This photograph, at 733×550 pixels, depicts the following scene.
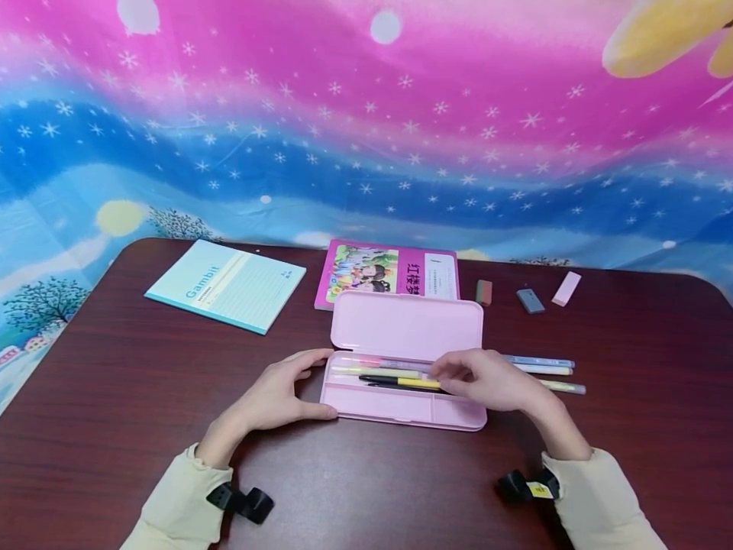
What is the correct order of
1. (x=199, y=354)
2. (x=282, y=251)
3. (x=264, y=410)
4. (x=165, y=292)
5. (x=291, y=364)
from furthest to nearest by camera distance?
(x=282, y=251), (x=165, y=292), (x=199, y=354), (x=291, y=364), (x=264, y=410)

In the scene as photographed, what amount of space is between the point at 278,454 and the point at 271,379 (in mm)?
99

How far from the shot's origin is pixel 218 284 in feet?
1.84

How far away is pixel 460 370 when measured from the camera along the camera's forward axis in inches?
18.39

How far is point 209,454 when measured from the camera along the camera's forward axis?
0.35 metres

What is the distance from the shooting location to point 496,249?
0.63 m

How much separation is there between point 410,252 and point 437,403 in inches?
11.06

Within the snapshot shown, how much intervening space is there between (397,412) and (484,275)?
36.9cm

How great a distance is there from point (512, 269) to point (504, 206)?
0.23 metres

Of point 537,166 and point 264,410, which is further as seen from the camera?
point 537,166

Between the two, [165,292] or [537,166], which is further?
[165,292]

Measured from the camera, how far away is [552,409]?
1.156 ft

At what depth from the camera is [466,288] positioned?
25.49 inches

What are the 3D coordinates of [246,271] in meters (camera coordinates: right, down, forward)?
(-0.194, -0.006, 0.582)

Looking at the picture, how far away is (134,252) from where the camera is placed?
2.013 ft

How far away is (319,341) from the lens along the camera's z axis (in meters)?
0.52

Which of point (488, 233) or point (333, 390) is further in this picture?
point (488, 233)

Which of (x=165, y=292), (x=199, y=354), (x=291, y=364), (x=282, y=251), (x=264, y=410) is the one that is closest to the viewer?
(x=264, y=410)

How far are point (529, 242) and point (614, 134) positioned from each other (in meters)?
0.23

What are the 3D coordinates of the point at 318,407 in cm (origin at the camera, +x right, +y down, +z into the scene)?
(-5.5, 16.9, 41.5)

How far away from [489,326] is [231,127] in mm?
480

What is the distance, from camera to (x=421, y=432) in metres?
0.44

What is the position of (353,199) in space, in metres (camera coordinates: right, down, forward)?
(-0.019, -0.123, 0.535)
